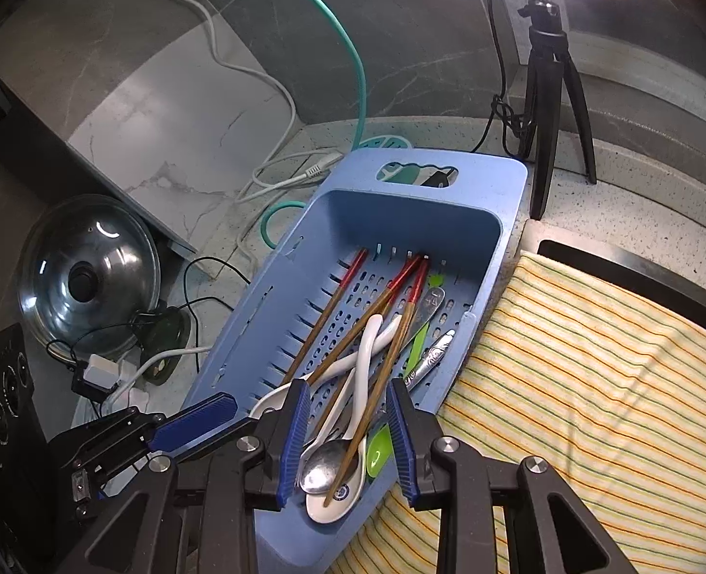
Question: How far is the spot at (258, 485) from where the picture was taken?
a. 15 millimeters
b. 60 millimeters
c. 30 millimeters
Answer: b.

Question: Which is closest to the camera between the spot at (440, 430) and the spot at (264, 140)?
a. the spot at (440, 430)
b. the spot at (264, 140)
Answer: a.

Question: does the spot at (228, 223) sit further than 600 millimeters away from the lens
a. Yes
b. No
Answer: b.

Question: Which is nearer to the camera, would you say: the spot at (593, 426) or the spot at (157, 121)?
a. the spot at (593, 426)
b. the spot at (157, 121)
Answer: a.

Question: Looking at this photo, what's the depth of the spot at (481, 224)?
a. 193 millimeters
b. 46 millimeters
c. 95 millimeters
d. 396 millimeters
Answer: a.

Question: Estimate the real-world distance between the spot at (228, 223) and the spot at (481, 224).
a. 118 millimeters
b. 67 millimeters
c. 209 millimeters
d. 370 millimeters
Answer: d.

